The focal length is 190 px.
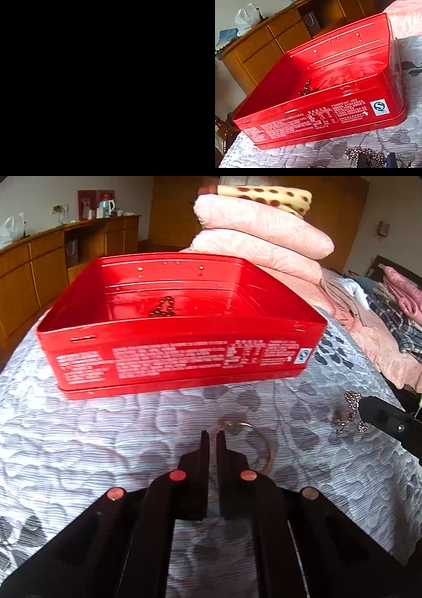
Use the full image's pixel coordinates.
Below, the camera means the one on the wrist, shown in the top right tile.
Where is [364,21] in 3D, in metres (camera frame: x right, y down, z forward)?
(0.083, -0.124, 0.357)

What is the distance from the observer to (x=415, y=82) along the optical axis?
0.231m

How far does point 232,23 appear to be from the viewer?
6.181 ft

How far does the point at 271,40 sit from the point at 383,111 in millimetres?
1653

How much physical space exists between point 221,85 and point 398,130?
1.981 meters

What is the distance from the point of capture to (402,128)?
0.184 meters

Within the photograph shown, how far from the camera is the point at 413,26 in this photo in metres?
0.639

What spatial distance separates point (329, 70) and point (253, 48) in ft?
4.455

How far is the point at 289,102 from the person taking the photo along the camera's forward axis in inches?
8.39

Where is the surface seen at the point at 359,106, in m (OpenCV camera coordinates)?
(0.042, 0.022, 0.190)

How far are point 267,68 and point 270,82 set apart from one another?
135.9cm

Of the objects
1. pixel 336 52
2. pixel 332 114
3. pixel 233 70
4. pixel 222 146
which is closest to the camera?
pixel 332 114

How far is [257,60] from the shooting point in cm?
161.3

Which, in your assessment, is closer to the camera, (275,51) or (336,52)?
(336,52)

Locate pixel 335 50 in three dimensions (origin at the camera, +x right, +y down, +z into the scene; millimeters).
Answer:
(34, -71, 410)

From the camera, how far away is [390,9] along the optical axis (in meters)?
0.791

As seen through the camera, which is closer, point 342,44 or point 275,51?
point 342,44

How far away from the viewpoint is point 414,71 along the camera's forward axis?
0.825 feet

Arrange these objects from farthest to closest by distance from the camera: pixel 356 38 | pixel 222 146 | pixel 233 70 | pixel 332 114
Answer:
pixel 233 70 → pixel 222 146 → pixel 356 38 → pixel 332 114

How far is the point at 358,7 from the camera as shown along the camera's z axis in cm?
249.8

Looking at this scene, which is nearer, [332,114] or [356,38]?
[332,114]

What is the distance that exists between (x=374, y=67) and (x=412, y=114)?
14.7 cm

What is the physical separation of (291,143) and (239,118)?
102 millimetres
